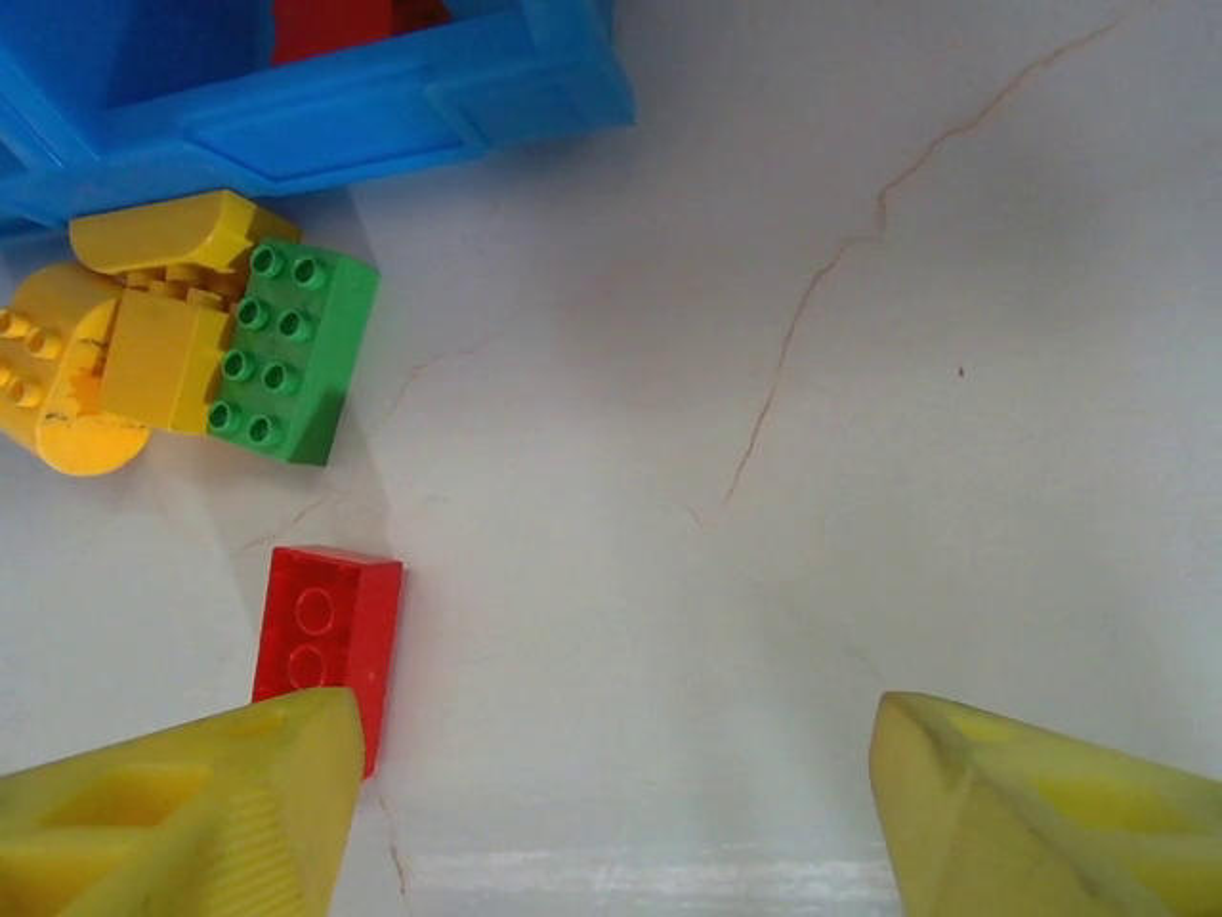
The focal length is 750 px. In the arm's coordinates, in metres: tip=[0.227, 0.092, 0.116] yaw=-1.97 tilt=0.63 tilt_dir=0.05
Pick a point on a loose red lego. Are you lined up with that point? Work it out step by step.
Loose red lego: pixel (331, 640)
Where the gripper would land, going straight down: (739, 626)
Gap right in the image ~ -0.109 m
Gap up in the image ~ -0.007 m
Image right, in the arm's axes = (cos(yaw), sin(yaw)) = (cos(-1.97), sin(-1.97)) = (-0.389, -0.921)
Image up, in the arm's axes = (-sin(yaw), cos(yaw)) = (0.921, -0.389)
Move = gap right * image right + gap up * image up = -0.109 * (-0.389, -0.921) + (-0.007) * (0.921, -0.389) = (0.036, 0.103) m
Target = tip + move = (0.227, 0.092) + (0.036, 0.103) = (0.263, 0.195) m
Distance to move = sqrt(0.036**2 + 0.103**2) = 0.109 m
Lined up (within 0.02 m)? 0.109 >= 0.02, so no
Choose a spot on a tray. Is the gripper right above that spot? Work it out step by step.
Tray: pixel (380, 106)
Where the gripper would land, going straight down: (739, 626)
Gap right in the image ~ -0.081 m
Gap up in the image ~ 0.130 m
Image right, in the arm's axes = (cos(yaw), sin(yaw)) = (cos(-1.97), sin(-1.97)) = (-0.389, -0.921)
Image up, in the arm's axes = (-sin(yaw), cos(yaw)) = (0.921, -0.389)
Move = gap right * image right + gap up * image up = -0.081 * (-0.389, -0.921) + 0.130 * (0.921, -0.389) = (0.151, 0.024) m
Target = tip + move = (0.227, 0.092) + (0.151, 0.024) = (0.378, 0.116) m
Distance to move = sqrt(0.151**2 + 0.024**2) = 0.153 m
Lined up (within 0.02 m)? 0.153 >= 0.02, so no
